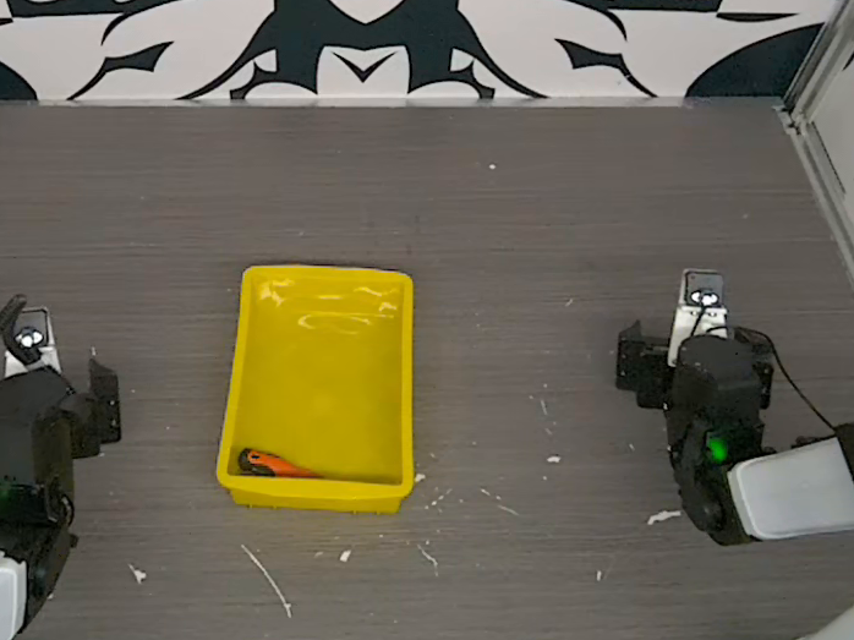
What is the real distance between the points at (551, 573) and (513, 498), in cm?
7.5
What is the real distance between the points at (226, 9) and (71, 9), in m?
0.192
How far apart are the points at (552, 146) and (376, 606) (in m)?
0.665
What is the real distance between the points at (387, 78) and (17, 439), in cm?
74.4
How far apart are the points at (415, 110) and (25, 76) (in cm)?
52.8
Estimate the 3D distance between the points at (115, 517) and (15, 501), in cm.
22.7
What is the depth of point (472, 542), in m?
0.876
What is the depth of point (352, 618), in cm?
83.0
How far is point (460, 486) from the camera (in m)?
0.910
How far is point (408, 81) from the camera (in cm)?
126.1
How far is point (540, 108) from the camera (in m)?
1.262
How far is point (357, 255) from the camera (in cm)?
109.1
